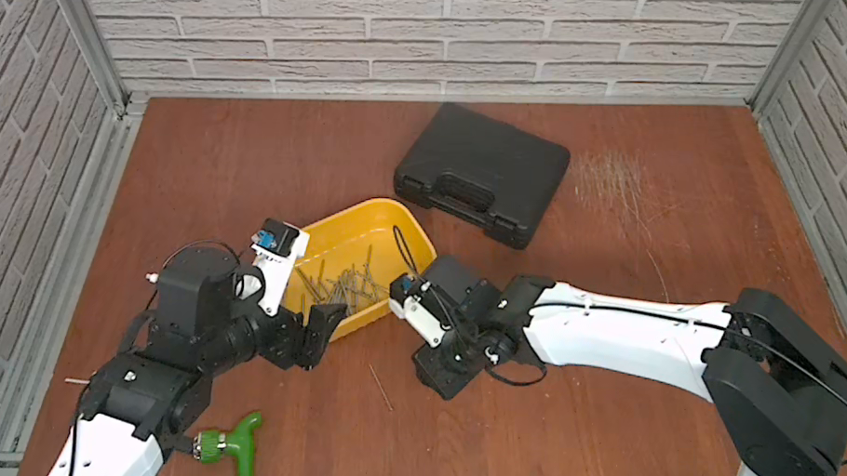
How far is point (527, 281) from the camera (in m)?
0.673
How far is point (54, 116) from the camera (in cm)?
106.2
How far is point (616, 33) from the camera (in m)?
1.162
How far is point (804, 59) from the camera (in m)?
1.147
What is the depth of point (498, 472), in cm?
83.7
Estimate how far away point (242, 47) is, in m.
1.180
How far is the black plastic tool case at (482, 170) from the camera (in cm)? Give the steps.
Edges: (415, 137), (550, 203)
Actual size ≈ 24.1 cm
Apparent size = √((550 − 415)² + (203 − 137)²) = 150 px
Focal length ≈ 670 px
Depth = focal length × actual size ÷ apparent size = 670 × 24.1 ÷ 150 = 107.6 cm
